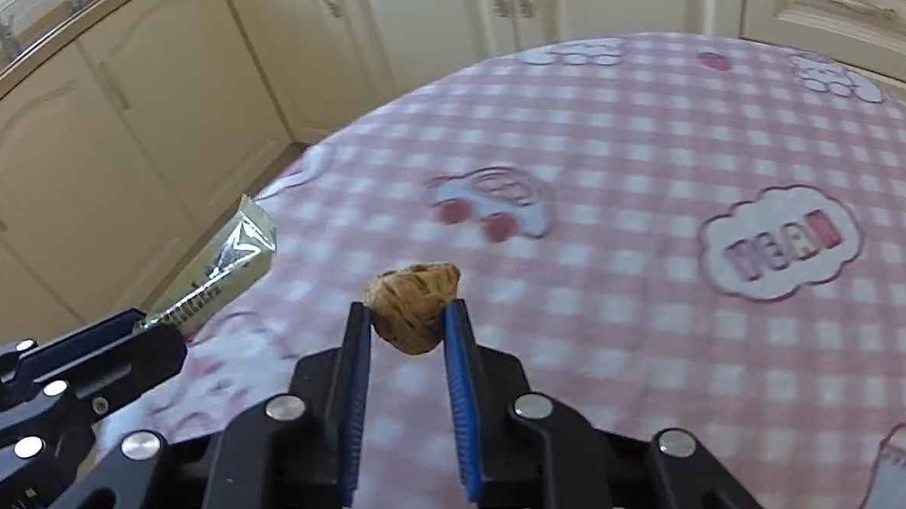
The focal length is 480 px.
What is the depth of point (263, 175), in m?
1.464
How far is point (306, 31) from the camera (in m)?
1.137
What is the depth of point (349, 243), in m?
0.241
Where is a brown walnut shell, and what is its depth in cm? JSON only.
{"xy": [413, 299], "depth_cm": 12.7}
